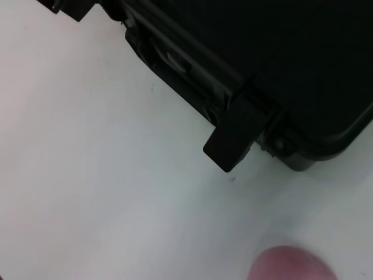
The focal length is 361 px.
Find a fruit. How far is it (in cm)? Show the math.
Location: (292, 265)
Edges: (253, 262), (324, 262)
Size in pixels = 324 − 253 = 71 px
True size ≈ 5.5 cm
Depth = focal length × true size / size in pixels = 361 × 5.5 / 71 = 28.0 cm
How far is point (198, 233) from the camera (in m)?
0.315
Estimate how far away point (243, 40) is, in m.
0.220
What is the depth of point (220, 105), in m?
0.269
